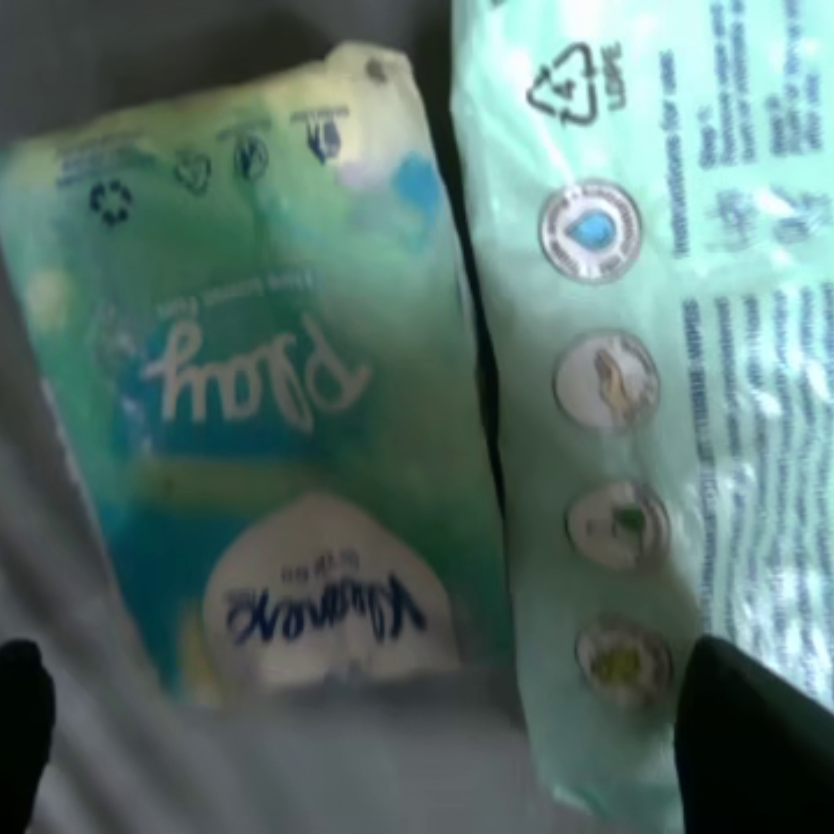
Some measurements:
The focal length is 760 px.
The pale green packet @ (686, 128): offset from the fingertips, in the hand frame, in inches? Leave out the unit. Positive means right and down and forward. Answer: [1.7, -2.5, 0.8]
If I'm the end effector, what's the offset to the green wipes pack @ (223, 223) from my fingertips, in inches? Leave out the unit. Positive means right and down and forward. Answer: [-0.4, -2.1, 0.7]
